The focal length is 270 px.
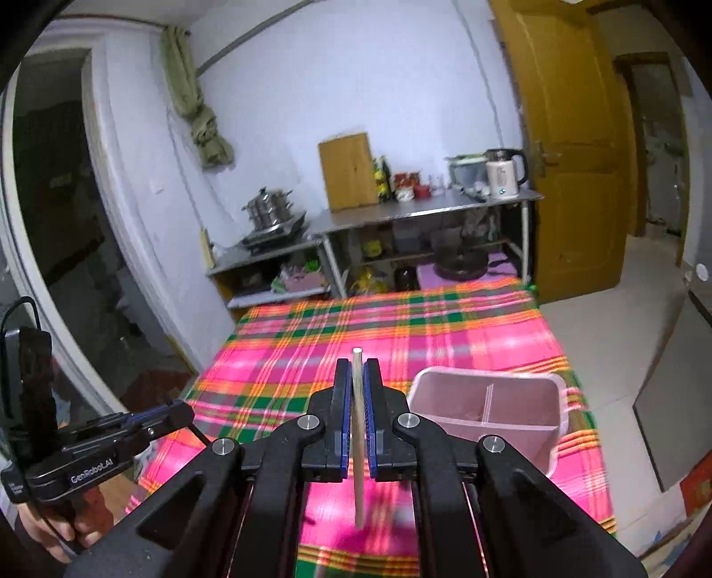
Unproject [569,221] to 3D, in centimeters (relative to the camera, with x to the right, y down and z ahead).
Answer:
(118.7, -39.1, 115.5)

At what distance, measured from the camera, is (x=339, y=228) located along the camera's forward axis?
127.3cm

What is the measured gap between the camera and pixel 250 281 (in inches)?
61.72

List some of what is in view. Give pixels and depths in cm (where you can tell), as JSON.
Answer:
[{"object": "yellow door", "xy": [574, 132]}, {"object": "steamer pot", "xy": [266, 208], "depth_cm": 138.4}, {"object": "pale wooden chopstick", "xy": [357, 466]}, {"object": "kettle", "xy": [503, 173], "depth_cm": 103.6}, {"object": "pink divided utensil holder", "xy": [484, 413], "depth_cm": 21.7}, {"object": "metal counter", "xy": [423, 208], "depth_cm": 123.9}]

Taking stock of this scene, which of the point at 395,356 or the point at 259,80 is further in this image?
the point at 259,80

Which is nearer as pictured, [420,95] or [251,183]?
[420,95]

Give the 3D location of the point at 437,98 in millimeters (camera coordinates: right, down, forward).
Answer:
(473, -1109, 1262)

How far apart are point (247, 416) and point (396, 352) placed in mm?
298

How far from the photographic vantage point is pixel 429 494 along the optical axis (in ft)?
0.16

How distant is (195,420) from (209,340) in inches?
44.21

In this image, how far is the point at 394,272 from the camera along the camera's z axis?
173.8 centimetres

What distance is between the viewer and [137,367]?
6.241ft

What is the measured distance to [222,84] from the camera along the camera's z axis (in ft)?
4.18

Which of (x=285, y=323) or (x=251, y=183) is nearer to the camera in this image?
(x=285, y=323)

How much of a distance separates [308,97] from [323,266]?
105.1 cm

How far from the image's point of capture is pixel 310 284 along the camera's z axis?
1401 millimetres

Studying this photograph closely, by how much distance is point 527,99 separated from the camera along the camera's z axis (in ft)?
2.96

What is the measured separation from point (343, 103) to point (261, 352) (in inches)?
57.39
